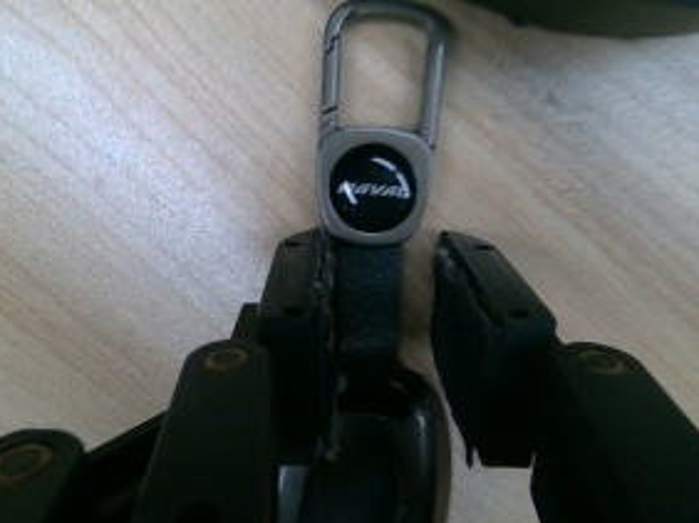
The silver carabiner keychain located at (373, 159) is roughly 2.1 cm across.
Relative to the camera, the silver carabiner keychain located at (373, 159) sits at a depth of 8.3 cm.
